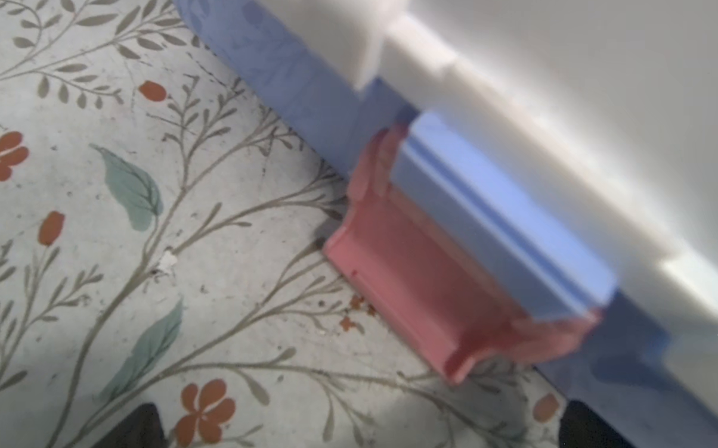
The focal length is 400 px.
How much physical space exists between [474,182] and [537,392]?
0.08 metres

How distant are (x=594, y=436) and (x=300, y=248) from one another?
0.270 feet

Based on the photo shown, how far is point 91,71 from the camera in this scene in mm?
131

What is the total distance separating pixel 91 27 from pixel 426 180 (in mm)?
139

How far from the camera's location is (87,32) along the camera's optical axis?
0.14 m

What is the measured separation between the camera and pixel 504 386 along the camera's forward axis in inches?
4.57

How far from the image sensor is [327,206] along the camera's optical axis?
126 millimetres

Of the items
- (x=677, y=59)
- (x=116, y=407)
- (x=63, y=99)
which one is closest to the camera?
(x=677, y=59)

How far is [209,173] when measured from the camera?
0.13 metres

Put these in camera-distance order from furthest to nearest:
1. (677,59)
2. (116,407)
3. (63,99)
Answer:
(63,99)
(116,407)
(677,59)

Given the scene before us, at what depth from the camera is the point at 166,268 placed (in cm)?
11.7

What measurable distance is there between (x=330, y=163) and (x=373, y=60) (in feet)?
0.23

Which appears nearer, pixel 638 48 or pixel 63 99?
pixel 638 48

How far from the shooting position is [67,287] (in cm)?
11.4

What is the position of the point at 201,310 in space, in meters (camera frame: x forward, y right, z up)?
(0.115, -0.044, -0.022)

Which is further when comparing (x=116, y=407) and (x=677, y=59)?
(x=116, y=407)

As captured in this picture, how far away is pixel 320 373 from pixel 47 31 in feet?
0.46

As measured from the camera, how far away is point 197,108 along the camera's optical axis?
13.1cm

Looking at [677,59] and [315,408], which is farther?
[315,408]

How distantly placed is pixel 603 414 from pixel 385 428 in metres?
0.06

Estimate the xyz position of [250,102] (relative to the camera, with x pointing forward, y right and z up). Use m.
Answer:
(0.133, -0.036, 0.038)

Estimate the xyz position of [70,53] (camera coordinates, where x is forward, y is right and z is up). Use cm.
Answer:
(13.2, -9.7, 5.4)

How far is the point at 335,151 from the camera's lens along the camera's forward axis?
116 millimetres
